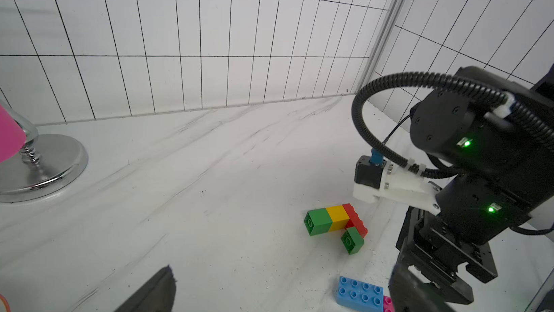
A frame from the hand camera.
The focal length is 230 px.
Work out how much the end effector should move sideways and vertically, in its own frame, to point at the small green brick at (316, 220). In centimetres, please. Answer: 7.9 centimetres right, 20.7 centimetres down
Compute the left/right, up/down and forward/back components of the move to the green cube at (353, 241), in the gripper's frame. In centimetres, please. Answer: 14.0 centimetres right, 23.0 centimetres down, 22.2 centimetres forward
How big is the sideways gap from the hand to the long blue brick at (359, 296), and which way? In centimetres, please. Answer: 3.2 centimetres right
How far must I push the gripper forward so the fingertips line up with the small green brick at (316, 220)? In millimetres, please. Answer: 246 millimetres
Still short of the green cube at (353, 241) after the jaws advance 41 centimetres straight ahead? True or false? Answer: False
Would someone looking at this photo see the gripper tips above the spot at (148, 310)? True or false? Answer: True
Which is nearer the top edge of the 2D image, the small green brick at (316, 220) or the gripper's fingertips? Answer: The small green brick at (316, 220)
